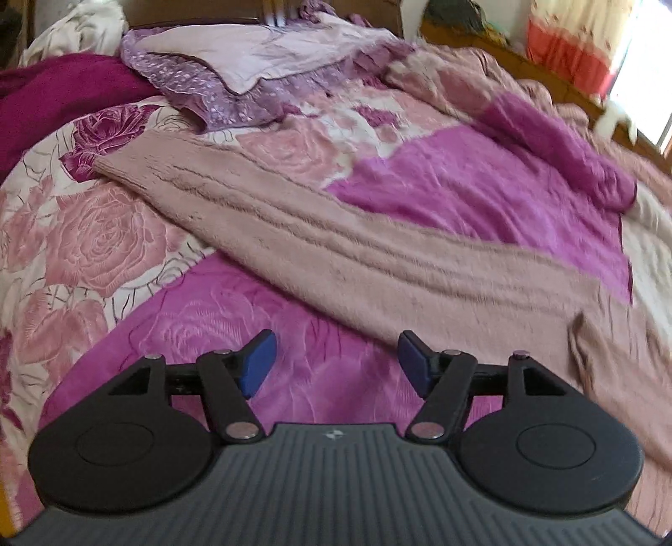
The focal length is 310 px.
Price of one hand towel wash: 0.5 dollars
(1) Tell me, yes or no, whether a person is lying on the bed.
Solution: No, nobody is lying on the bed.
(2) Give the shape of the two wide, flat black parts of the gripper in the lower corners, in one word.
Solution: Round
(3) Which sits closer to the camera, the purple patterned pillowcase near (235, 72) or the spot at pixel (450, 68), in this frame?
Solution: purple patterned pillowcase near (235, 72)
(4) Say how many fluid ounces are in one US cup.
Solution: There are 8 US fluid ounces in one US cup.
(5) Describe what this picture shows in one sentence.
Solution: A gripper with black and blue parts is held in front of a bed with pink and purple floral bedding, a ruffled pillow and a long strip of pinkish-beige cloth laid across it.
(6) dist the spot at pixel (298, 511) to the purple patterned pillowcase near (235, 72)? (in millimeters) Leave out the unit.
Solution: 404
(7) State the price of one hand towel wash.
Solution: 0.5 dollars
